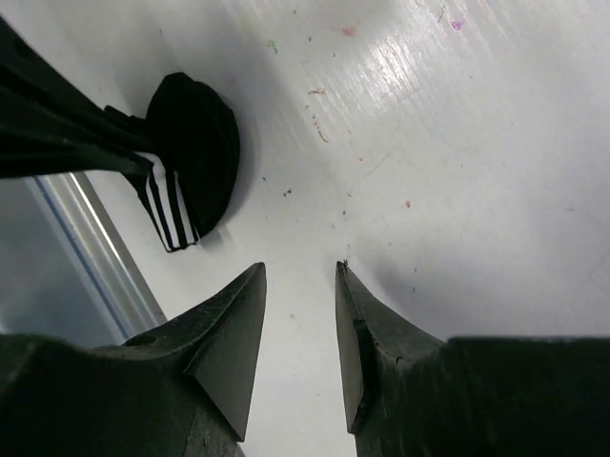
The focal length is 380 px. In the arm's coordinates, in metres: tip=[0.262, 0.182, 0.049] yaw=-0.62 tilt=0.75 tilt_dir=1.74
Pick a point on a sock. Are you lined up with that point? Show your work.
Sock: pixel (195, 138)
Where the gripper would land if lowered vertically: (347, 240)
Offset right in the image ≈ -0.090 m
Offset up in the image ≈ 0.042 m
Image right, in the arm's axes = (cos(yaw), sin(yaw)) = (cos(-0.62), sin(-0.62)) = (0.814, -0.581)
Image up, in the arm's axes = (-sin(yaw), cos(yaw)) = (0.581, 0.814)
Move = offset right × image right + offset up × image up = -0.090 × (0.814, -0.581) + 0.042 × (0.581, 0.814) = (-0.049, 0.086) m
Goal = tip + move = (0.262, 0.182) + (-0.049, 0.086) = (0.213, 0.268) m
Distance to move = √((-0.049)² + 0.086²) = 0.099 m
Lined up (within 0.02 m)? 0.099 ≥ 0.02, so no
